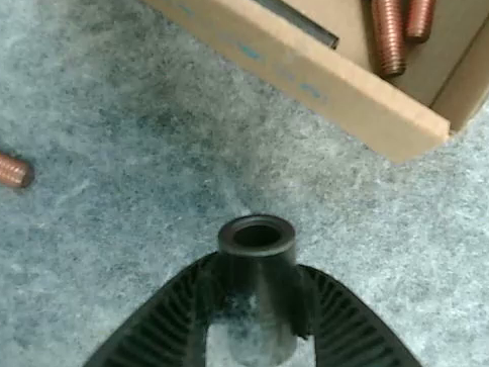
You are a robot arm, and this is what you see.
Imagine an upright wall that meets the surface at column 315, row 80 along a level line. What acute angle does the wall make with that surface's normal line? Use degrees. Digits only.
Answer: 90
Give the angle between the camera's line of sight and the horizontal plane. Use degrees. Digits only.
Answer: 83
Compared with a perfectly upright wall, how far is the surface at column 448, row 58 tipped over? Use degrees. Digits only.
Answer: 87
